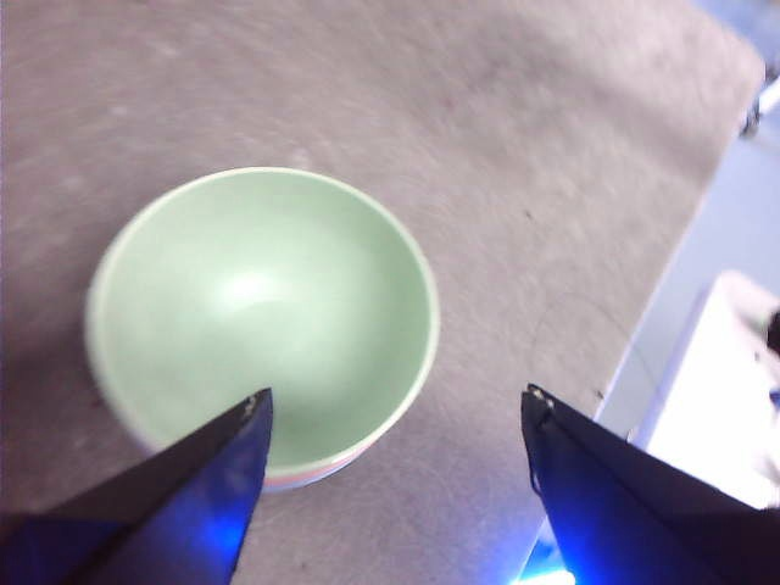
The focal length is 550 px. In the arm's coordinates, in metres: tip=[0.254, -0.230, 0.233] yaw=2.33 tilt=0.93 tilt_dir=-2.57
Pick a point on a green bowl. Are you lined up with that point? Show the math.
Green bowl: at (262, 322)
Where the gripper would land, going straight down: (306, 550)
Error right in the picture ≈ -0.040 m
Error up in the picture ≈ 0.122 m
Picture right, in the arm's axes = (cos(yaw), sin(yaw)) = (cos(2.33), sin(2.33)) = (-0.688, 0.725)
Picture up, in the arm's axes = (-sin(yaw), cos(yaw)) = (-0.725, -0.688)
Move = error right * picture right + error up * picture up = -0.040 * (-0.688, 0.725) + 0.122 * (-0.725, -0.688) = (-0.061, -0.113) m
Goal = tip + move = (0.254, -0.230) + (-0.061, -0.113) = (0.193, -0.343) m
Length of the move = sqrt((-0.061)^2 + (-0.113)^2) = 0.128 m
Lined up (within 0.02 m)? 0.128 >= 0.02, so no
